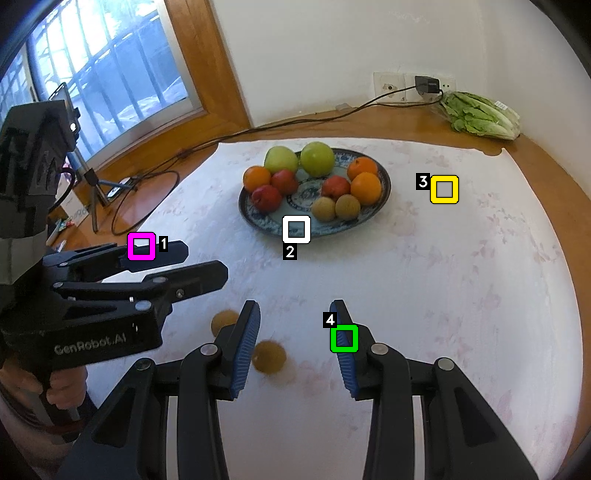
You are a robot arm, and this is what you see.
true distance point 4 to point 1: 6.1 inches
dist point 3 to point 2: 7.5 inches
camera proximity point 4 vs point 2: Point 4
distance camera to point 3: 9.1 inches
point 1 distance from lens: 5.7 inches
